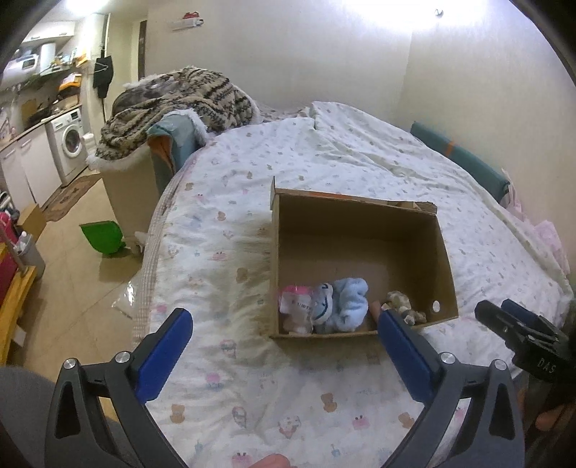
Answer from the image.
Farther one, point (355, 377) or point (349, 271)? Point (349, 271)
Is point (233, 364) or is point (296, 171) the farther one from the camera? Point (296, 171)
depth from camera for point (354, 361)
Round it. Around 28 cm
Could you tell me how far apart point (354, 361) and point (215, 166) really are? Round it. Around 54 cm
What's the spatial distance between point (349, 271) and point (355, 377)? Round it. Around 18 cm
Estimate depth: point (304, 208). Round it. Around 32 cm
